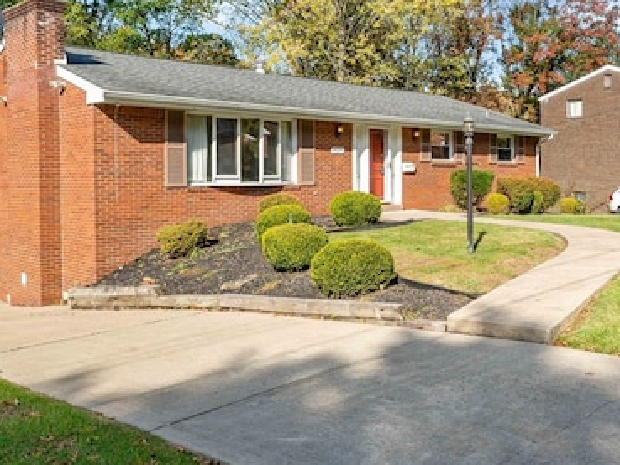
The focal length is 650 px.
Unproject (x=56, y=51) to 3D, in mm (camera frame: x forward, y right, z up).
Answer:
(13054, -5130, 3680)

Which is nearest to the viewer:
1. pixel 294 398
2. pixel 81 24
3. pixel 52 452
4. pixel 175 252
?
pixel 52 452

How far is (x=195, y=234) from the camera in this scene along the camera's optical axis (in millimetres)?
12661

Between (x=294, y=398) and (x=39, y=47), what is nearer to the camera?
(x=294, y=398)

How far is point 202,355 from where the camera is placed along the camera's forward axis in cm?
685

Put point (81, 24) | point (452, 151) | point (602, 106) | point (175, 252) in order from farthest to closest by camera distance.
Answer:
point (602, 106) → point (81, 24) → point (452, 151) → point (175, 252)

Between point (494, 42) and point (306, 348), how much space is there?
3661cm

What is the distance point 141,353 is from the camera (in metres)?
7.08

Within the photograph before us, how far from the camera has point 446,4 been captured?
94.1 feet

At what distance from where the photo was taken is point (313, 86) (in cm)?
1948

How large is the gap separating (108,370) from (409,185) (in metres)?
13.6

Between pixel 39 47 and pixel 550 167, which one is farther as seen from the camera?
pixel 550 167

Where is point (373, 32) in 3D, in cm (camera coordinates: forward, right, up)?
(3220, 322, 1006)

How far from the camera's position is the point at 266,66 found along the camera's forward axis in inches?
1177

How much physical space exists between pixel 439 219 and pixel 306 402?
444 inches

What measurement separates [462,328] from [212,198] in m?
7.78

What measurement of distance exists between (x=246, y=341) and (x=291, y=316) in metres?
1.44

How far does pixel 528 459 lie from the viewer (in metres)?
3.98

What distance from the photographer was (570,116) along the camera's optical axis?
3531cm

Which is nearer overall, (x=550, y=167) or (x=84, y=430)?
(x=84, y=430)

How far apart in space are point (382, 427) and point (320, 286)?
4723mm

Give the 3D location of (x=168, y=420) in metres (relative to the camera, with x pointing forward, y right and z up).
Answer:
(4.85, -1.03, -1.36)

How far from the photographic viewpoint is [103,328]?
8872 mm
